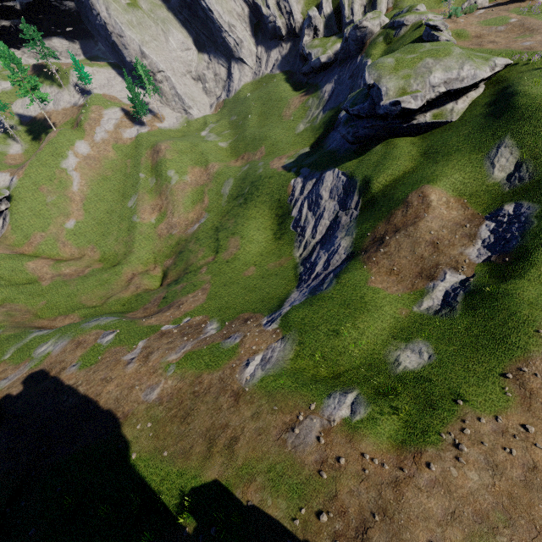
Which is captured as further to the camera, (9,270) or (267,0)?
(267,0)

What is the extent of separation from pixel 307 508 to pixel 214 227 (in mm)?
38170

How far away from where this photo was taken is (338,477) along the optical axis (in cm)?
1276

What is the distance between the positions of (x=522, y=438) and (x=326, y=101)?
53300 mm

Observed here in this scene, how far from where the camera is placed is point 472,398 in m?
13.7

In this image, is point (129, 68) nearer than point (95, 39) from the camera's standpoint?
Yes

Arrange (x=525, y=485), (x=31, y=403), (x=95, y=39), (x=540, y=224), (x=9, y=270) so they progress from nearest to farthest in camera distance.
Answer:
(x=525, y=485), (x=540, y=224), (x=31, y=403), (x=9, y=270), (x=95, y=39)

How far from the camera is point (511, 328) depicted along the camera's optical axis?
14.9 m

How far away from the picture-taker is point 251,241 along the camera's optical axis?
38094 mm

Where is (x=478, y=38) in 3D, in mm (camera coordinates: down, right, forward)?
(-28442, 25333, 33156)

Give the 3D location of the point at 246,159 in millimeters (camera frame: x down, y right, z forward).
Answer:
(-21626, -4851, 52625)

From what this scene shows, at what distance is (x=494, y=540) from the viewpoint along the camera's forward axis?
9977mm

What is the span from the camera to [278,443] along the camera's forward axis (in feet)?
48.7

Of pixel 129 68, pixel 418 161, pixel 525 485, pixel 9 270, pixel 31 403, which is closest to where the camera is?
pixel 525 485

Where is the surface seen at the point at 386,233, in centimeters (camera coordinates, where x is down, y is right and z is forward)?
(-343, 1052, 2467)

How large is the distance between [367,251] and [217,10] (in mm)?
69283

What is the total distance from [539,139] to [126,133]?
68.2 metres

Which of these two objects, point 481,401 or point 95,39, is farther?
point 95,39

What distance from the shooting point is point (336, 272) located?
25109mm

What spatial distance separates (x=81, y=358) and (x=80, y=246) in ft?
101

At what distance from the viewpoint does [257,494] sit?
1326 centimetres

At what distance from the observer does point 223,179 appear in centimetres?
5003

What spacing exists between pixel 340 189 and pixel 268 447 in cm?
2751
